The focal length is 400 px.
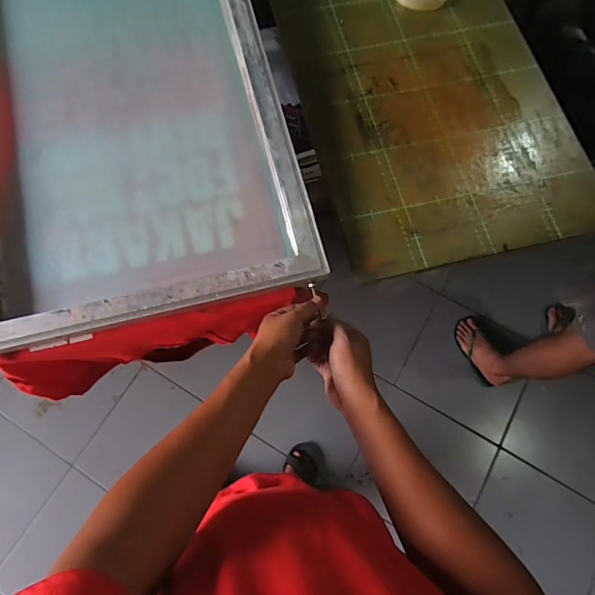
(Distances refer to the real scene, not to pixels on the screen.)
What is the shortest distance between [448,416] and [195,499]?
1.27 metres

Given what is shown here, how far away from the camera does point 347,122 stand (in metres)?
0.63

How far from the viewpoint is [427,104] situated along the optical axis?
25.57 inches

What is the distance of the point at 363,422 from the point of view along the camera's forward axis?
43.6 centimetres

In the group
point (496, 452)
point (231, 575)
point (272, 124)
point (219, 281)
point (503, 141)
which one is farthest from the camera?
point (496, 452)

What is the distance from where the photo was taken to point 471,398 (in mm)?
1419

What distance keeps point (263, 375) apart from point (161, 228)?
0.27 metres

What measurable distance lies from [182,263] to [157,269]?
3.6 cm

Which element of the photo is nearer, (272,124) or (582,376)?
(272,124)

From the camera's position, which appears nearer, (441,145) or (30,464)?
(441,145)

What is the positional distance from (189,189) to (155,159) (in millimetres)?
73

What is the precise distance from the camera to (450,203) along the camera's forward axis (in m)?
0.60

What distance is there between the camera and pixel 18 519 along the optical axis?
4.015 ft

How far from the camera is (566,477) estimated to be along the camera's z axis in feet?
5.82

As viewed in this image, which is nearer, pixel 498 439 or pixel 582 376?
pixel 498 439

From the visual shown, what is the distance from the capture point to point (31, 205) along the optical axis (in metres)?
0.53

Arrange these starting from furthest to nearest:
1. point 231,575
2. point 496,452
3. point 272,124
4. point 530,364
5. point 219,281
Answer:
point 496,452, point 530,364, point 272,124, point 219,281, point 231,575

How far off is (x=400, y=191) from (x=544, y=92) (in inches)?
12.04

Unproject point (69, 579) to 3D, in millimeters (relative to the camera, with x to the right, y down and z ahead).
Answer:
(-143, 177, 236)

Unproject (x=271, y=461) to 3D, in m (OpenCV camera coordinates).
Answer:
(-0.087, 0.543, 1.286)

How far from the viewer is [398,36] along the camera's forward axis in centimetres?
69.3

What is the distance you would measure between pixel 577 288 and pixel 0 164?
1183 millimetres

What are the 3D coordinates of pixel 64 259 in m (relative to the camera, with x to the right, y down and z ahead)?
(-0.318, -0.051, 0.523)
